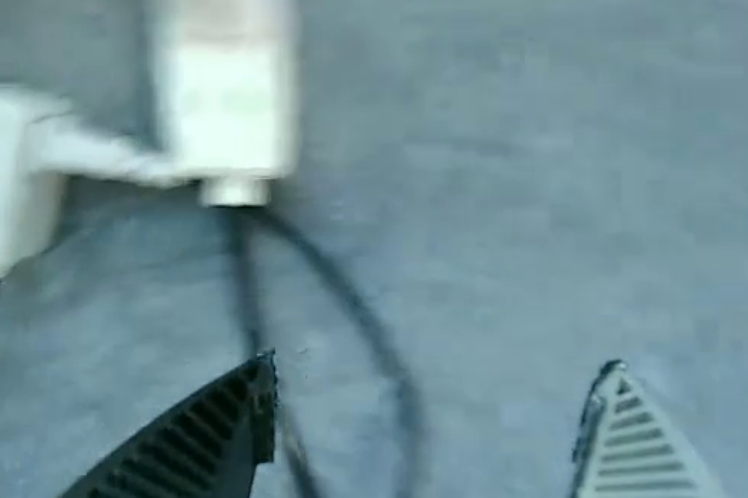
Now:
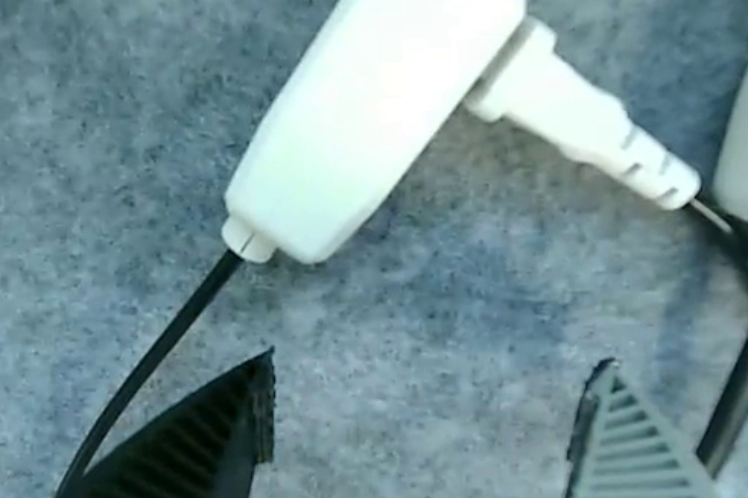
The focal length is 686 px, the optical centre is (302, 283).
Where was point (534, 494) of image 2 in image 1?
hidden
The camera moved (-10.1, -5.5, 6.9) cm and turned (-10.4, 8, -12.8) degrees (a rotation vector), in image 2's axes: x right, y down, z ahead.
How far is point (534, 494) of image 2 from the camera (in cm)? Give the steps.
Same point in image 1: hidden, so can't triangulate
Depth by eye ≈ 14.4 cm
